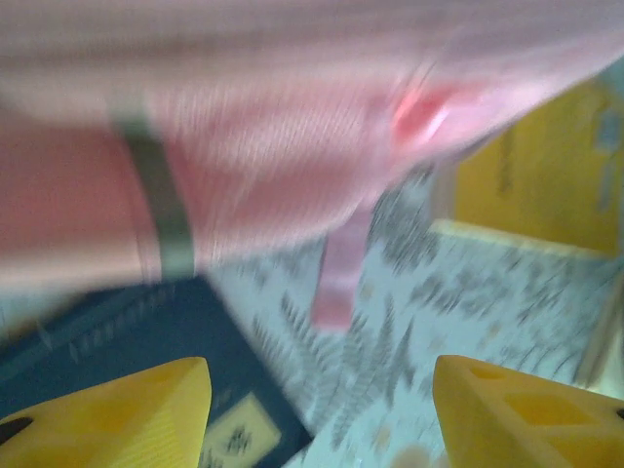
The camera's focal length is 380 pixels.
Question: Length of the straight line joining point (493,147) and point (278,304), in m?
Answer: approximately 0.179 m

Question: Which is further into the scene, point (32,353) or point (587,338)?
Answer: point (587,338)

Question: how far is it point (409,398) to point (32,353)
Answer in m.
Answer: approximately 0.219 m

